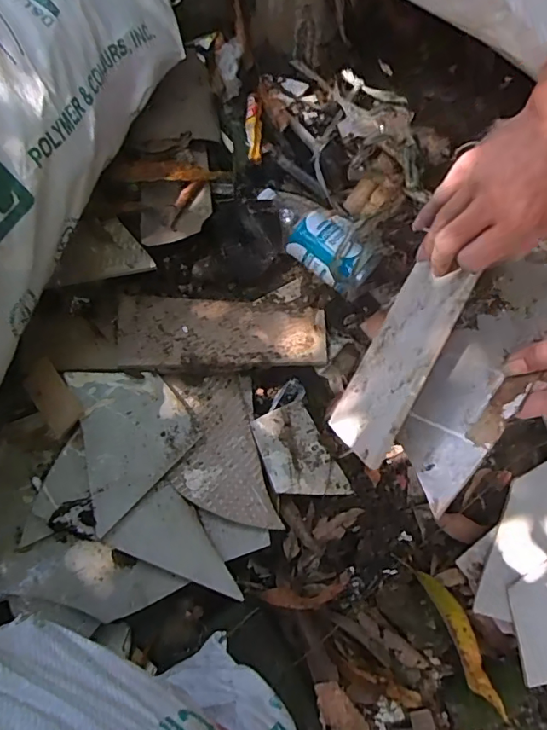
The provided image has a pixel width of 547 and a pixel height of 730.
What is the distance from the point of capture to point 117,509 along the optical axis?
58.8 cm

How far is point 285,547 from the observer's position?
2.186 feet

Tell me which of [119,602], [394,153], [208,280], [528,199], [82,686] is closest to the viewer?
[82,686]

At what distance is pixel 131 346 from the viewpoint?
67.6cm

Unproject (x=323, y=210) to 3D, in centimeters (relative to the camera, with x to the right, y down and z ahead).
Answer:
(7.7, -23.8, 76.5)

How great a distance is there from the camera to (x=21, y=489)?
60.1 cm

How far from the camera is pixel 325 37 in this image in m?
0.76

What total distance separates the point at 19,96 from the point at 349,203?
396mm

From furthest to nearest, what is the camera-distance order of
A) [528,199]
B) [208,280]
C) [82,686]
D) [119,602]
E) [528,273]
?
[208,280]
[119,602]
[528,273]
[528,199]
[82,686]

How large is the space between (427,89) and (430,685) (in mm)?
884

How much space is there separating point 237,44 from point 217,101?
0.09 metres

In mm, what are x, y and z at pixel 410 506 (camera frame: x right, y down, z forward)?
(191, 197, 695)

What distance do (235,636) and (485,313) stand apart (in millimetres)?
461

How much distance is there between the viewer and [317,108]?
2.576 feet

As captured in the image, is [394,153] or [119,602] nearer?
[119,602]

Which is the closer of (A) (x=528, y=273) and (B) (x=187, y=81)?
(A) (x=528, y=273)

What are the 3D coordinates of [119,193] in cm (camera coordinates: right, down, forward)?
(-22.1, -24.6, 71.3)

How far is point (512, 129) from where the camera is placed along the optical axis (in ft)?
1.26

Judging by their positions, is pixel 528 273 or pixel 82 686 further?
pixel 528 273

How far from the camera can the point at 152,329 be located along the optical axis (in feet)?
2.28

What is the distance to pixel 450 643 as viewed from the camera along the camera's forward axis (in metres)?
0.65

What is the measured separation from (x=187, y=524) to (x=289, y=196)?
49.9 centimetres

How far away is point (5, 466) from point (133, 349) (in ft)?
0.69
